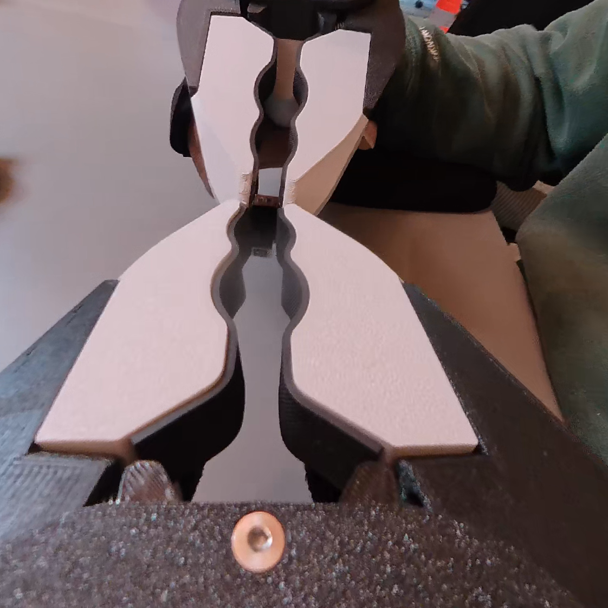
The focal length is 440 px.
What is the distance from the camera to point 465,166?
0.35m

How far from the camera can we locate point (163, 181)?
282mm

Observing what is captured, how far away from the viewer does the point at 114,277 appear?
0.735ft

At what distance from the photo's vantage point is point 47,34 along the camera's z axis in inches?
14.48

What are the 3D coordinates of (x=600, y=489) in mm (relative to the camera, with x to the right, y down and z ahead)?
(39, 24, 67)

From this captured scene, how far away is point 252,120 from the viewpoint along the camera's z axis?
0.15 m

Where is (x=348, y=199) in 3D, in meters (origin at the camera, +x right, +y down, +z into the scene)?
(0.031, -0.079, 0.315)

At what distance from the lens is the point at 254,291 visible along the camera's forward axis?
0.24 meters

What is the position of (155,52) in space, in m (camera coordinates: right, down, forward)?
(-0.152, -0.258, 0.401)

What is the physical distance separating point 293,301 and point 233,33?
0.12m

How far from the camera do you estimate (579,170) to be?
11.12 inches

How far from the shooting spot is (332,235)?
0.361ft

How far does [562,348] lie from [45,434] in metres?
0.26

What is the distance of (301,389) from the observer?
0.07 metres

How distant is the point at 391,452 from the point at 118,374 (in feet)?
0.15
